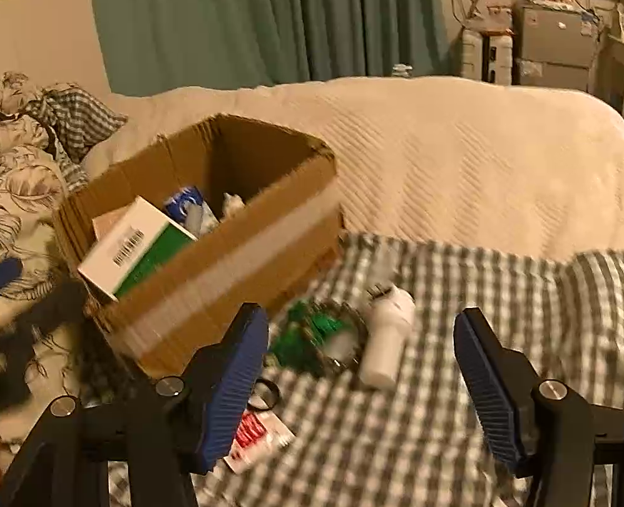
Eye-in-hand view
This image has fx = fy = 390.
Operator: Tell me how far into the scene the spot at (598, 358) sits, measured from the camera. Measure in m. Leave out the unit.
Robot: 0.233
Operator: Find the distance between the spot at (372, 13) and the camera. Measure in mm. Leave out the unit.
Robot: 2039
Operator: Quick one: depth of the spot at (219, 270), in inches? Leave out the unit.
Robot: 12.4
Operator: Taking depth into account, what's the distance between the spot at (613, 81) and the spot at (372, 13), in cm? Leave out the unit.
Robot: 153.3
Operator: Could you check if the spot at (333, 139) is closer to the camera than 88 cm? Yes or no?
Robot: Yes.
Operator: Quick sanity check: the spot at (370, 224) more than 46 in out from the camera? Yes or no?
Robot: No.
